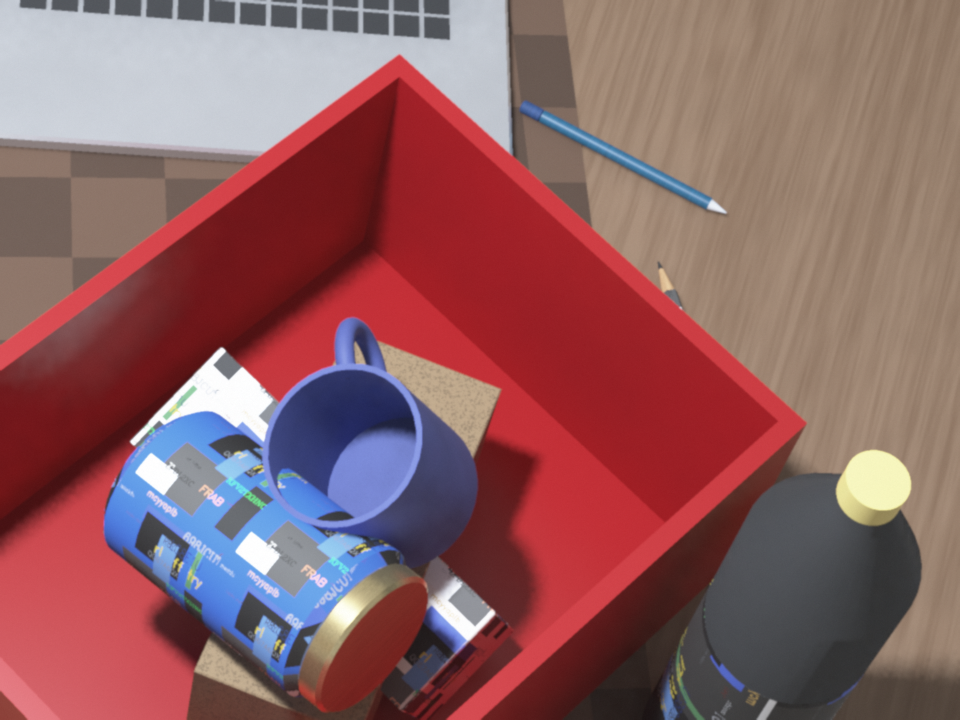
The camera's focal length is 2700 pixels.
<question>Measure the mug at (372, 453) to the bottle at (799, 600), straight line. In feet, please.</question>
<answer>0.8 ft.</answer>
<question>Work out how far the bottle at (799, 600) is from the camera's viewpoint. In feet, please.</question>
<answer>4.1 ft.</answer>
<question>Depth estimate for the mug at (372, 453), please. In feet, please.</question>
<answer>4.6 ft.</answer>
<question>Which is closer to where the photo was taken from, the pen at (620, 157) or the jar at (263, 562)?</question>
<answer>The jar.</answer>
